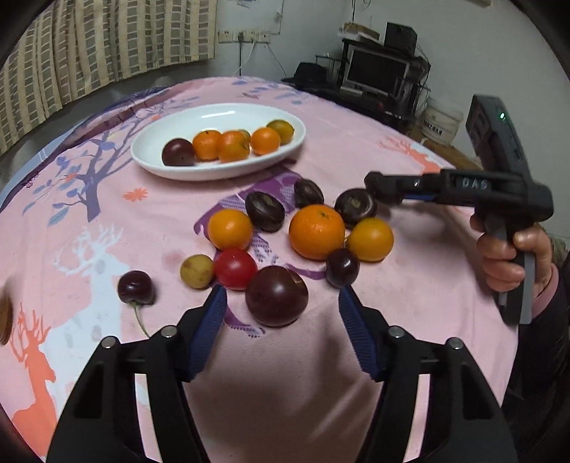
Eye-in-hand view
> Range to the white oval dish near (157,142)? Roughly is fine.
28cm.
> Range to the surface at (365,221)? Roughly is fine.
18cm.
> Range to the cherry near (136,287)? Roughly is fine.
13cm.
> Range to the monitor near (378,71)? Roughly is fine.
106cm.
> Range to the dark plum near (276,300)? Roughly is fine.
12cm.
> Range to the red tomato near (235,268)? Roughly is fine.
14cm.
